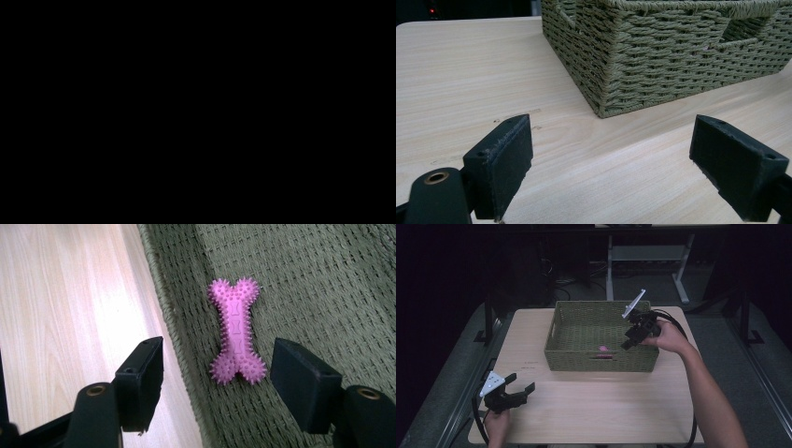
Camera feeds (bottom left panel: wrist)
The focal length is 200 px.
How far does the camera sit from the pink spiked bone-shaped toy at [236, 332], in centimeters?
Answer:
about 21.5 centimeters
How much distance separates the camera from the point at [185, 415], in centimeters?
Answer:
about 23.6 centimeters
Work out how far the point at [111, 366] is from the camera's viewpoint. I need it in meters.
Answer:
about 0.256 meters
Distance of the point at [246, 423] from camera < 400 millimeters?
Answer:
yes
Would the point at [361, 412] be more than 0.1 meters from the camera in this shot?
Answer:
no
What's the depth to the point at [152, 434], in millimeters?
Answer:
about 235 millimeters
